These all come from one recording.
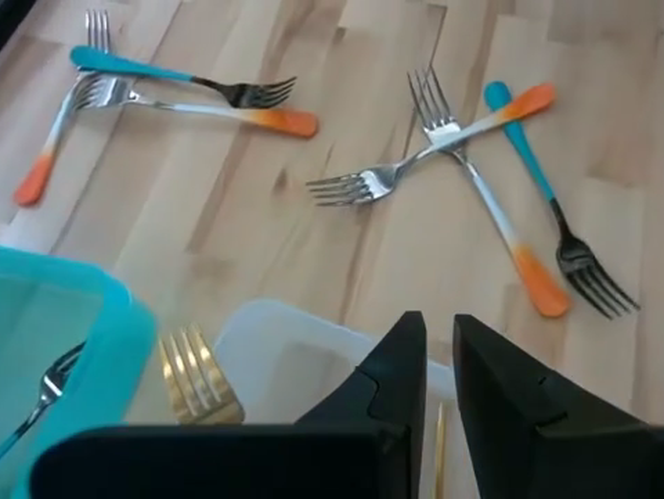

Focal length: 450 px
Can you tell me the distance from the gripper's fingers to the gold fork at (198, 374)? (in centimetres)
15.0
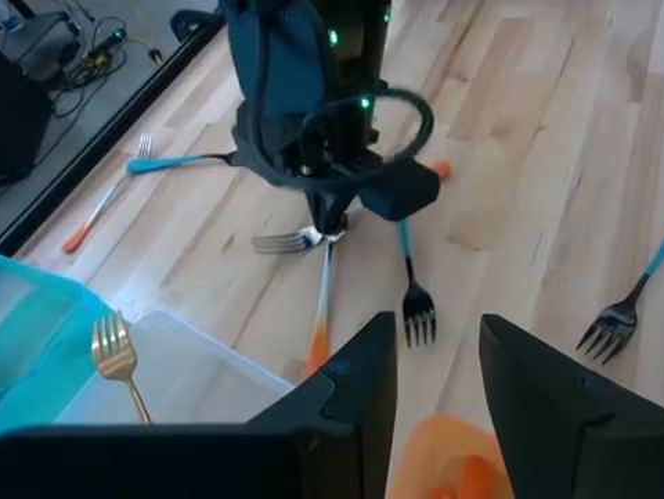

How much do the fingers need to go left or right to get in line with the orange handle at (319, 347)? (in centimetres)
left by 7.7
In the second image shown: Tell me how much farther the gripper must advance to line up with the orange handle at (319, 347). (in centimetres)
22.8
